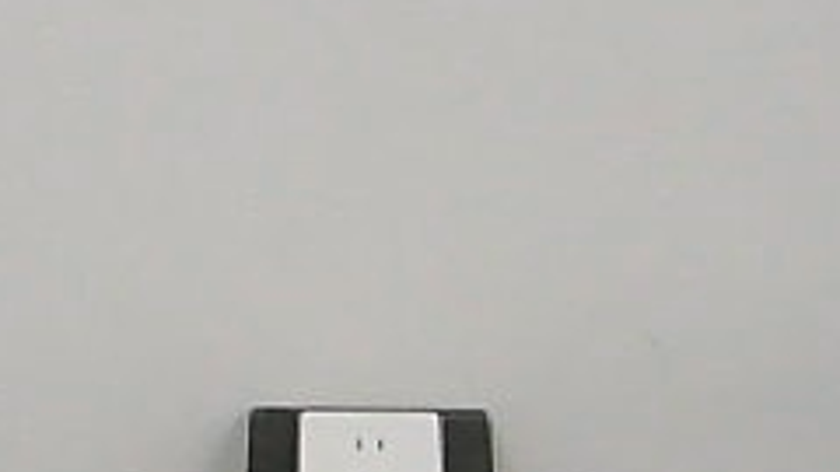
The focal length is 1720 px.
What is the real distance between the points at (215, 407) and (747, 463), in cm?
33.0
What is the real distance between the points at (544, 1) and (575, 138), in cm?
8.0
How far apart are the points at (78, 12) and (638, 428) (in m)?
0.414
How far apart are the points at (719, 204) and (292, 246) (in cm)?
24.8
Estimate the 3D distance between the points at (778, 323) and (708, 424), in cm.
7.5
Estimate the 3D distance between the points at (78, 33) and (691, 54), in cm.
34.1
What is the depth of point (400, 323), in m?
1.034
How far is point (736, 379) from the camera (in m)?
1.041
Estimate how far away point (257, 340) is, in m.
1.039
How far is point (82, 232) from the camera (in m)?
1.010
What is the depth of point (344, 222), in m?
1.003
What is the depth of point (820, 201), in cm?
99.5
